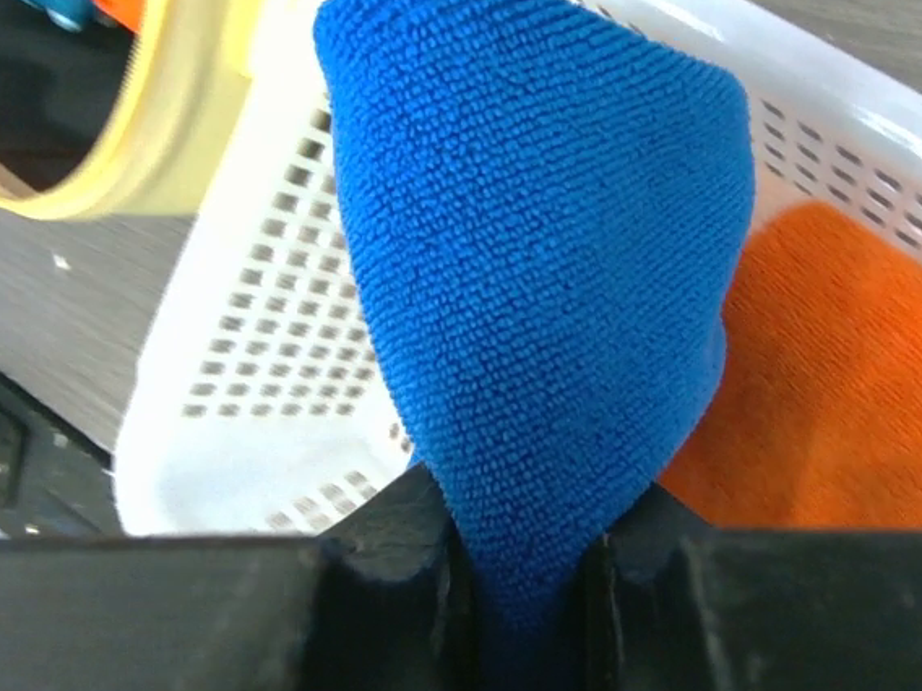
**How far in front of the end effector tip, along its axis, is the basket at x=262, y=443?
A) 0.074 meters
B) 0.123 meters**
A

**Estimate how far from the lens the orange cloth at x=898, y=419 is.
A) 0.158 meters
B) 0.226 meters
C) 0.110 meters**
A

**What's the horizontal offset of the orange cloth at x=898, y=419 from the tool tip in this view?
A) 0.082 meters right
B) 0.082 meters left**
A

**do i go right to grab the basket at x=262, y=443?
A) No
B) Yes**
A

